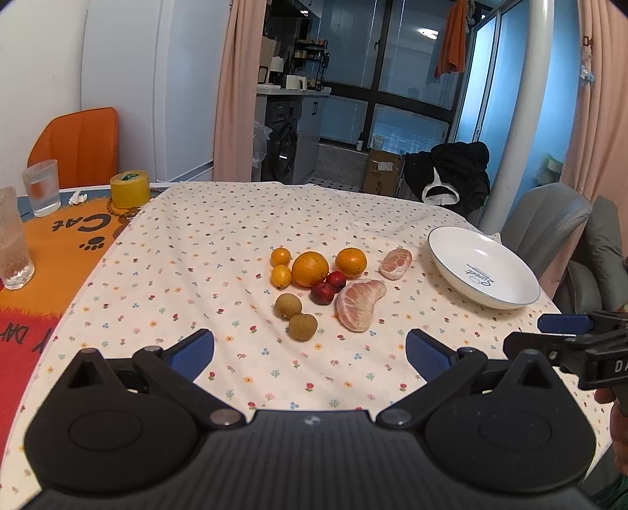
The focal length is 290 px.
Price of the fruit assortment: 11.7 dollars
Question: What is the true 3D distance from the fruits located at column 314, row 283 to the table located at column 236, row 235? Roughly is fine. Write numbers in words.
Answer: fifteen centimetres

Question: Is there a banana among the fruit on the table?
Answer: No, there isn't.

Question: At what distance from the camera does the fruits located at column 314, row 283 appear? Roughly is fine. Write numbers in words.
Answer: thirty-four centimetres

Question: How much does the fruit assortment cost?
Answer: The fruit assortment costs 11.7 dollars.

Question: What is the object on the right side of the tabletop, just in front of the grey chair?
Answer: It is a white oval plate.

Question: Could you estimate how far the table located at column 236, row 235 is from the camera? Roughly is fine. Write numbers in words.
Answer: forty-two centimetres

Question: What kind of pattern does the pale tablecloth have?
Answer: It is covered in a scattered print of tiny colourful motifs.

